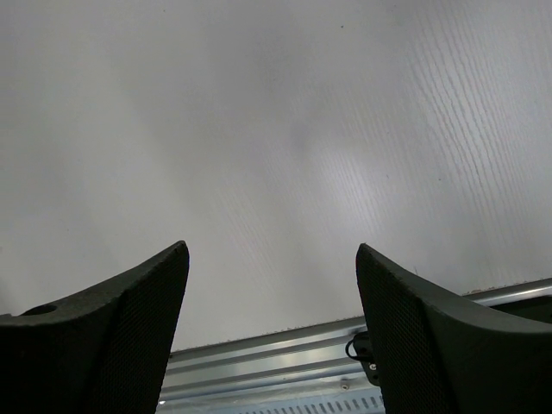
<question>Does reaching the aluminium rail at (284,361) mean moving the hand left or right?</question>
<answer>The answer is right.</answer>
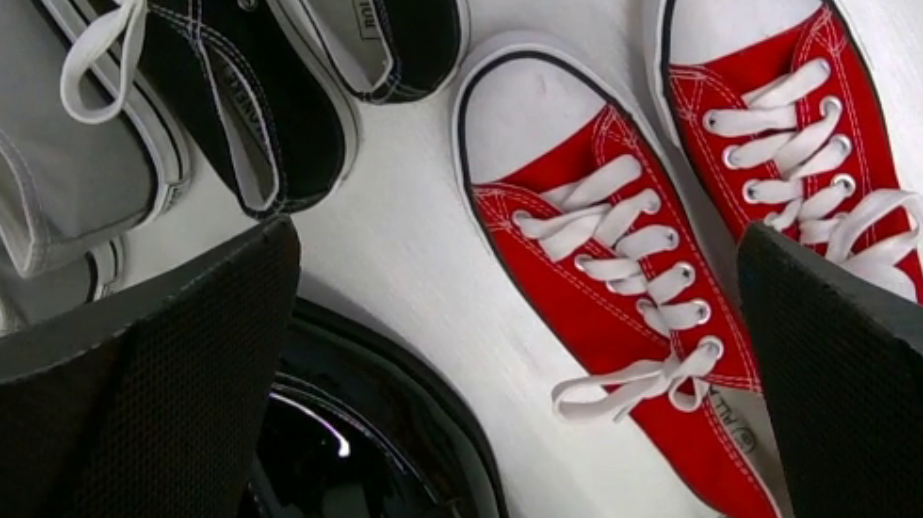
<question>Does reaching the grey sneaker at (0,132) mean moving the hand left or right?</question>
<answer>The answer is left.</answer>
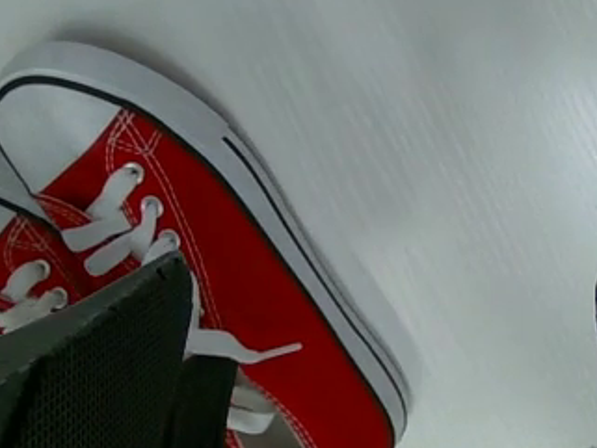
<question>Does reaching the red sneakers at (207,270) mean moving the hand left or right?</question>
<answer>The answer is left.</answer>
